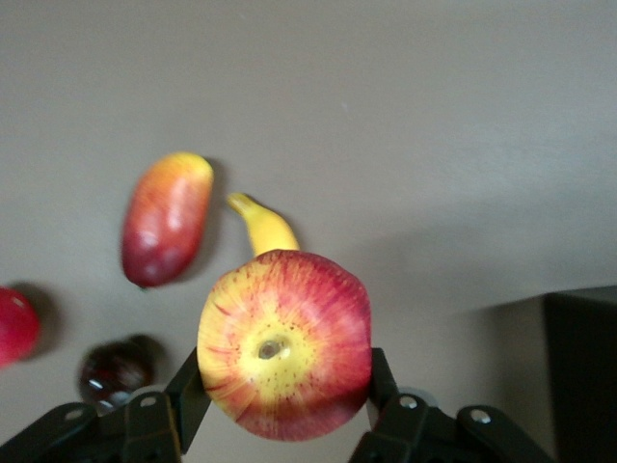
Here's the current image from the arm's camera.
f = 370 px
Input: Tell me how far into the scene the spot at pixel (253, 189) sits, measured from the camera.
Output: Around 353 millimetres
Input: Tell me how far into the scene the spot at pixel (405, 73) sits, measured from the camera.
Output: Around 353 millimetres
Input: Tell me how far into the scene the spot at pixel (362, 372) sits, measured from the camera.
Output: Around 126 millimetres
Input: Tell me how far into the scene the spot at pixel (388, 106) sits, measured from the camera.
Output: Around 353 millimetres
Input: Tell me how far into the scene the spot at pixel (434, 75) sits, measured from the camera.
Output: Around 353 millimetres
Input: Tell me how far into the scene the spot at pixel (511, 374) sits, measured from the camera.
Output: Around 354 millimetres
